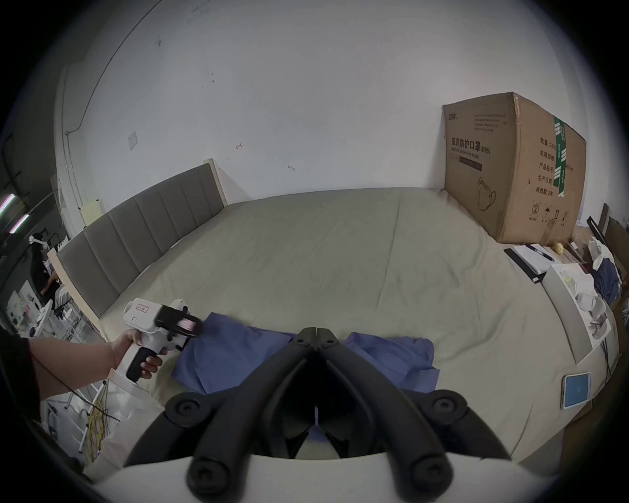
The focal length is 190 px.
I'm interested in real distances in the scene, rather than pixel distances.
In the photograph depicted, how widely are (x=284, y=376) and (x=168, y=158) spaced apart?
74.83 inches

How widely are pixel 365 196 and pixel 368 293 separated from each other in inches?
25.56

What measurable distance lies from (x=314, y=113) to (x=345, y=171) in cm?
38.3

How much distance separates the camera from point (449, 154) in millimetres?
735

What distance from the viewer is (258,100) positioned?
0.84 meters

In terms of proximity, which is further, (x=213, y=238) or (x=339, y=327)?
(x=213, y=238)

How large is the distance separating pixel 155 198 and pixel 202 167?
44.1cm

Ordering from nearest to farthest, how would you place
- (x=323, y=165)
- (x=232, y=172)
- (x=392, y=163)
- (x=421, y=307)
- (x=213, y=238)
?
(x=421, y=307), (x=213, y=238), (x=392, y=163), (x=323, y=165), (x=232, y=172)

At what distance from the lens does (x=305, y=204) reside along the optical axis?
925mm

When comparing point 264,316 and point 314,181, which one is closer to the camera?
point 264,316

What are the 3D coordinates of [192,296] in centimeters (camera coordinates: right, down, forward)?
(-35.4, 13.0, 46.1)

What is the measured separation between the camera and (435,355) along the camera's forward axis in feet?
0.77

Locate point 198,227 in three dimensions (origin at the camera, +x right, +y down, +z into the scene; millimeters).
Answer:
(-715, -152, 1008)

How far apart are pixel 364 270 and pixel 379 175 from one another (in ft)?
2.51

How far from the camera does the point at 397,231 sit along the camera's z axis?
1.840ft

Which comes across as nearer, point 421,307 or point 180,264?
point 421,307

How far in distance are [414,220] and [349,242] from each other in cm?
27.8

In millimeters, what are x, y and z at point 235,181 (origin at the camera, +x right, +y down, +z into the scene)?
(-567, -506, 1202)

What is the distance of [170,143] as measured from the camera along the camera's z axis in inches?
42.70

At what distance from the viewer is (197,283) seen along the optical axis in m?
0.51

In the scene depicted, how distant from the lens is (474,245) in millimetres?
435

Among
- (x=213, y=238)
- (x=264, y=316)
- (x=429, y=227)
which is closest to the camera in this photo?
(x=264, y=316)

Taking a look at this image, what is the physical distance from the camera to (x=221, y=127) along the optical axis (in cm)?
97.4
